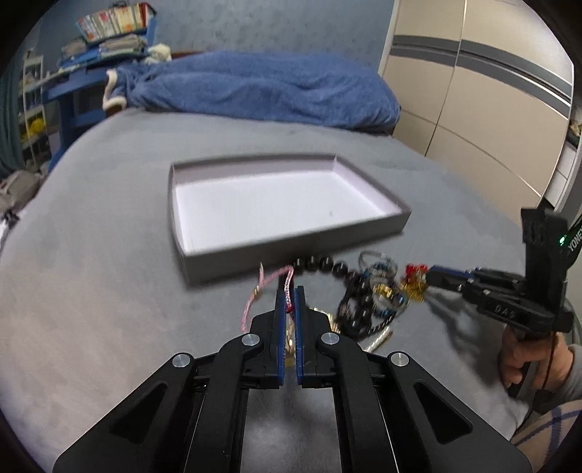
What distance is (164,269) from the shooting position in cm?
18.0

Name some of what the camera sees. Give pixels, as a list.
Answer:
- pink braided cord bracelet (267, 281)
- dark strap (574, 241)

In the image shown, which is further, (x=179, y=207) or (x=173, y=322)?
(x=179, y=207)

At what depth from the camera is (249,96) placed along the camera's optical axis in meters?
0.779

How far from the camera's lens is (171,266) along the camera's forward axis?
0.602ft

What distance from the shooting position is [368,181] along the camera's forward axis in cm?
34.9

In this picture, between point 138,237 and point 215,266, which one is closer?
point 215,266

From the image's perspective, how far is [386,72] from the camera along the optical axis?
147.6 centimetres

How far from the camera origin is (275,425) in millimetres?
103

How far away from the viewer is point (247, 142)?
0.488 m

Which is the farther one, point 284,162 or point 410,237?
point 284,162

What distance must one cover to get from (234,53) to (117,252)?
120.1 cm

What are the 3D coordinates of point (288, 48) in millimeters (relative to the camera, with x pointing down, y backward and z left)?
(-1469, -1250, 19)

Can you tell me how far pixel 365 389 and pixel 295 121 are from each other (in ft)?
3.217

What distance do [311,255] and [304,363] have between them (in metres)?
0.158

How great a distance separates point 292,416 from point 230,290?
0.111m

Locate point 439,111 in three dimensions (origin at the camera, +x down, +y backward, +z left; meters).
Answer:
(-0.896, -1.114, -1.038)

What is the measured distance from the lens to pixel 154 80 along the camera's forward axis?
0.623 m
